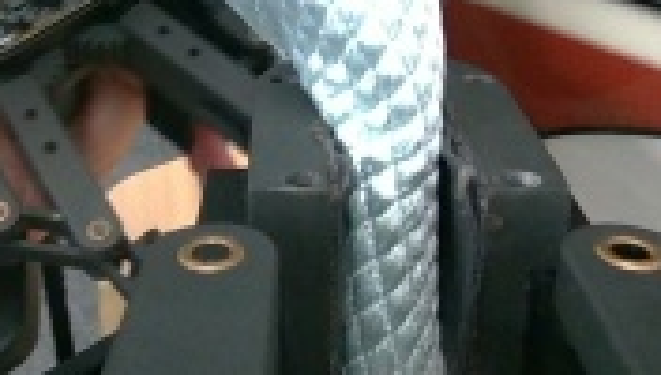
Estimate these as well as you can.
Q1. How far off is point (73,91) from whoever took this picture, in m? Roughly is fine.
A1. 0.22m

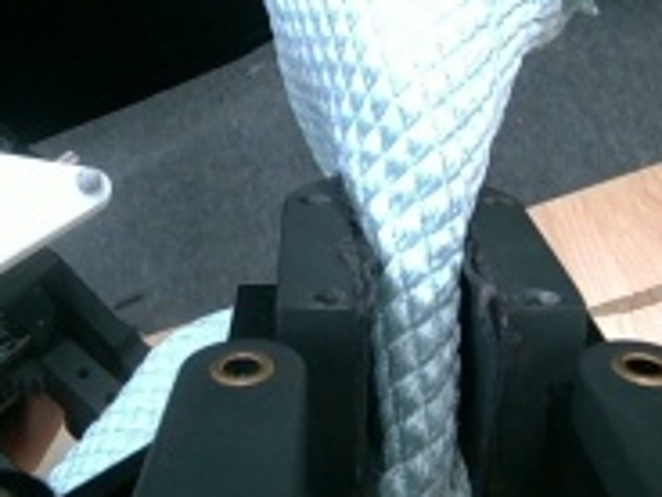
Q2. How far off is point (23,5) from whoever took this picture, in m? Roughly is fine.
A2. 1.11m

